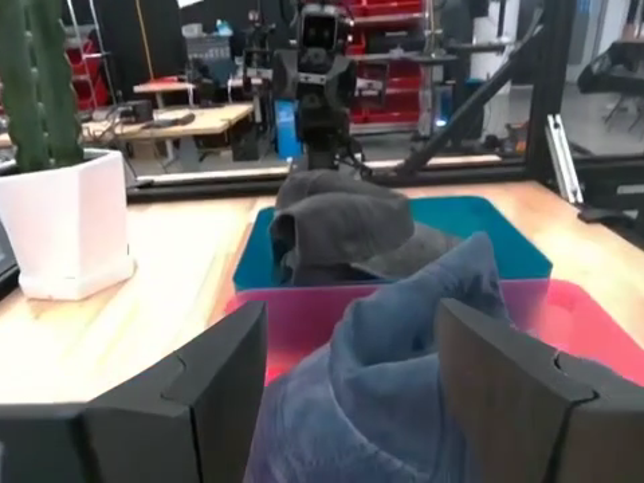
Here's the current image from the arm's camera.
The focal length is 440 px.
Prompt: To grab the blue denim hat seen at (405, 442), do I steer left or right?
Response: Right, I think.

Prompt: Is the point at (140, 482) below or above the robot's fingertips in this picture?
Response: In the picture, the point at (140, 482) is below the robot's fingertips.

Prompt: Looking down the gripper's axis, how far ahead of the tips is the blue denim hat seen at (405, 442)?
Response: Roughly 0.069 meters ahead of the tips.

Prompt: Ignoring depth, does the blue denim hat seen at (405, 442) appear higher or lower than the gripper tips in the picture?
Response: The blue denim hat seen at (405, 442) is lower in the picture.

